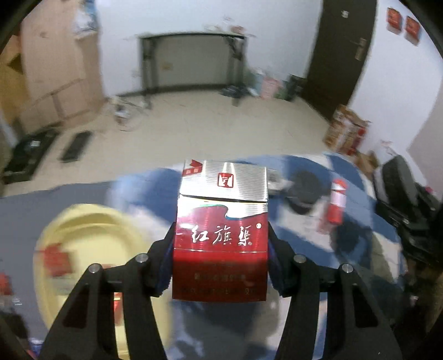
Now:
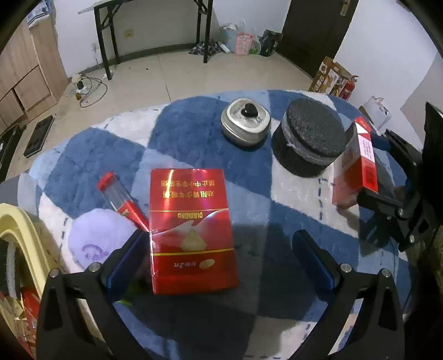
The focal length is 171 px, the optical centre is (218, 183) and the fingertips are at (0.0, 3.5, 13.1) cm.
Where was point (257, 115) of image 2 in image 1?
[276, 181]
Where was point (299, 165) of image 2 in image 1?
[296, 207]
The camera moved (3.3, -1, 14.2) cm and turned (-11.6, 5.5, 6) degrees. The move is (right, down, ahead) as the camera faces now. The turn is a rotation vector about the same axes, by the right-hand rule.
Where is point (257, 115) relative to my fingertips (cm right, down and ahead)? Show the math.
Same point in image 1: (276, 181)
Lens distortion: too large to triangulate
Depth ≈ 14.6 cm
Right of the camera ≈ 3.6 cm
Down from the camera ≈ -6.3 cm
Offset = (right, down, depth) - fingertips = (3.6, -6.3, 14.6) - (0.0, 3.5, 13.1) = (3.6, -9.8, 1.5) cm
Between the fingers? no
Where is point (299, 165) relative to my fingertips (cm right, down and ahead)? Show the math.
Same point in image 1: (296, 207)
Lens distortion: too large to triangulate
Depth ≈ 14.4 cm
Right of the camera ≈ 7.4 cm
Down from the camera ≈ -1.7 cm
Offset = (right, down, depth) - fingertips = (7.4, -1.7, 14.4) - (0.0, 3.5, 13.1) = (7.4, -5.2, 1.3) cm
Between the fingers? no
